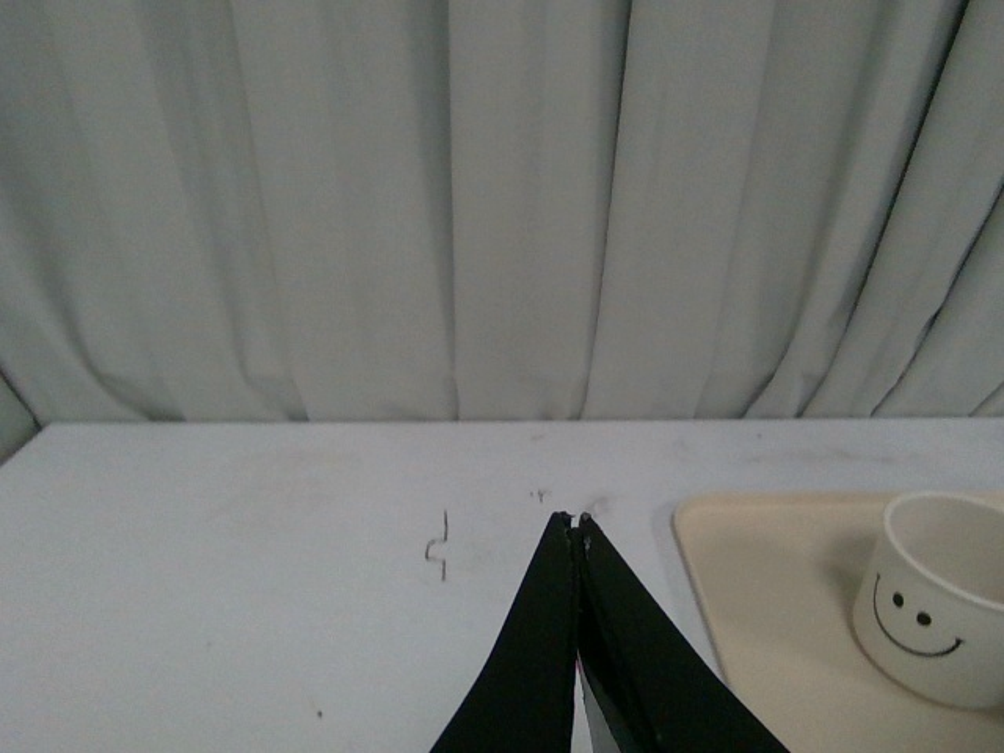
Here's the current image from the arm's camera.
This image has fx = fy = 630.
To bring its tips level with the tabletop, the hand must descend 263 mm.
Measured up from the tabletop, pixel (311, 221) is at 208 mm.
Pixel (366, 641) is 0 mm above the tabletop.
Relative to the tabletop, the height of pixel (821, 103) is 287 mm.
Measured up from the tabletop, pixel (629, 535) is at 0 mm.
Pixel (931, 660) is 38 mm above the tabletop.
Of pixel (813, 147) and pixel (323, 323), pixel (323, 323) is lower.
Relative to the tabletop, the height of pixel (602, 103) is 288 mm.
